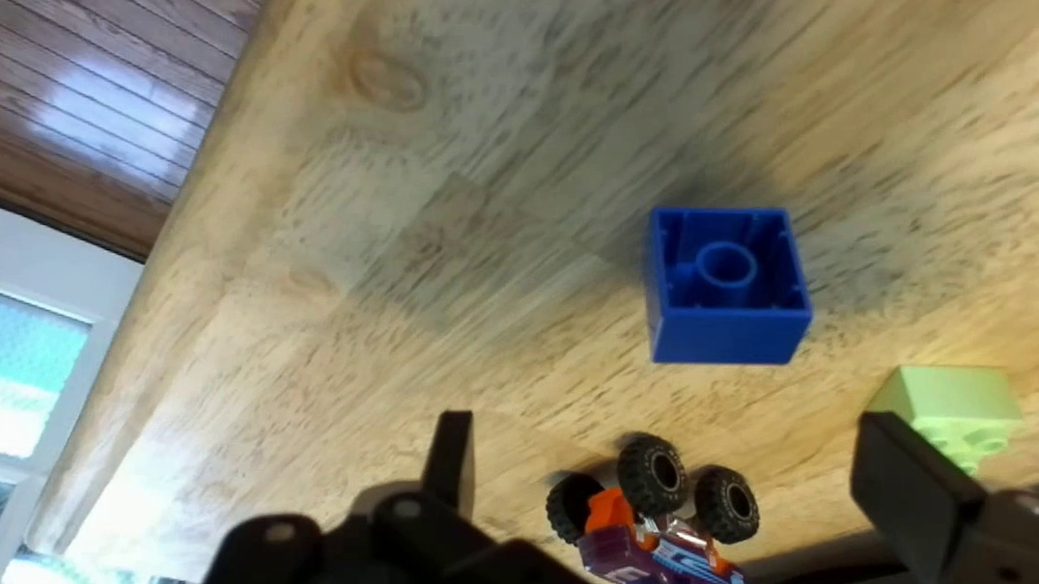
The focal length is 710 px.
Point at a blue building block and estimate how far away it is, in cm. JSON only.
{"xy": [729, 287], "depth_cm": 15.2}
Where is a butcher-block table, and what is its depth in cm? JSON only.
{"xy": [347, 316], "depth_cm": 20.5}
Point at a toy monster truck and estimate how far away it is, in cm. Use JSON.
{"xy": [651, 552], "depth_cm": 24.9}
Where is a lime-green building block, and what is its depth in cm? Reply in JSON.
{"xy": [959, 395], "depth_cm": 21.3}
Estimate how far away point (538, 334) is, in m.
0.210
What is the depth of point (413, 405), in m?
0.246
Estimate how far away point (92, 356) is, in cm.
147.7
